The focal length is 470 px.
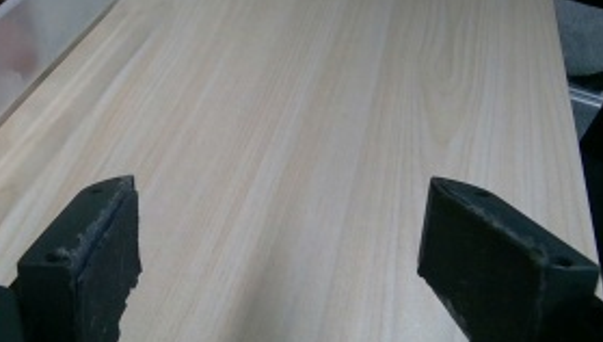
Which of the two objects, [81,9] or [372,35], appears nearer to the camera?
[81,9]

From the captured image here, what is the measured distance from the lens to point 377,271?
0.186 meters

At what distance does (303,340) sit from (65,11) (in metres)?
0.176

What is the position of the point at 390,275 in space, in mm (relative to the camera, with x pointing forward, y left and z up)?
(186, -33, -40)

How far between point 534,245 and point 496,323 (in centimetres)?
1.5

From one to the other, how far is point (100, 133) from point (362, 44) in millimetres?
154

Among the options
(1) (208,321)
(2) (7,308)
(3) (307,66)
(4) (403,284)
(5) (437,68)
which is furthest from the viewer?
(5) (437,68)

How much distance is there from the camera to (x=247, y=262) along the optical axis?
0.576 ft

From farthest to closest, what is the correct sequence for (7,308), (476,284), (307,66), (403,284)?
1. (307,66)
2. (403,284)
3. (476,284)
4. (7,308)

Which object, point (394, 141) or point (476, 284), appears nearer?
point (476, 284)

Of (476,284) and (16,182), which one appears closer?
(476,284)

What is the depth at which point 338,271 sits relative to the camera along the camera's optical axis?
0.182 meters

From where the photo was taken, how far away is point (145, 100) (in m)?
0.216

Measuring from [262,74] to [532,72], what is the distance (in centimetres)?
15.9

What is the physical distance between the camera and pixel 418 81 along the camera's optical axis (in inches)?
10.40

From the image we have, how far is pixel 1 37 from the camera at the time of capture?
0.531 ft

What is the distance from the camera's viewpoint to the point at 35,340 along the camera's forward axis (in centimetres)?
6.2

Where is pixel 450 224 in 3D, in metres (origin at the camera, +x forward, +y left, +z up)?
(0.095, -0.028, -0.010)

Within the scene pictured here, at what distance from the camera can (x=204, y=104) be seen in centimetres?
22.1

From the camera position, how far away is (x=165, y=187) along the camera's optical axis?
188mm

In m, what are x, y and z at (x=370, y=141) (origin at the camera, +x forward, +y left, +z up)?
(0.229, -0.032, 0.014)

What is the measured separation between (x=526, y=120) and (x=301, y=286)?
16.0 centimetres

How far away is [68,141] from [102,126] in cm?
1.6
